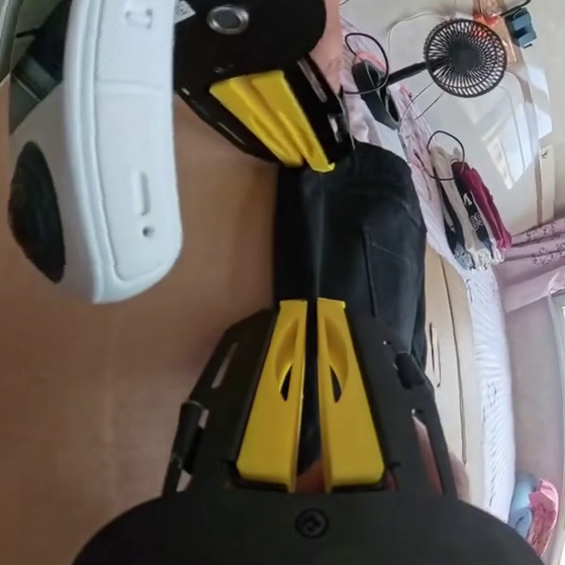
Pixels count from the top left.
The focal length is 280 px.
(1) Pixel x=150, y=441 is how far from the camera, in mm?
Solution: Roughly 154 millimetres.
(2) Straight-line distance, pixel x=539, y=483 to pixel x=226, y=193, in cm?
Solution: Roughly 279.7 centimetres.
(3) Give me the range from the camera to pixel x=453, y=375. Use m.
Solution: Roughly 0.583 metres.
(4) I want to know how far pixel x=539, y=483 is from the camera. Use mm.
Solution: Roughly 1250 millimetres.
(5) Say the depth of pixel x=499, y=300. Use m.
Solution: Roughly 1.860 metres.
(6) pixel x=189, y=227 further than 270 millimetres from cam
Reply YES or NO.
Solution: NO.
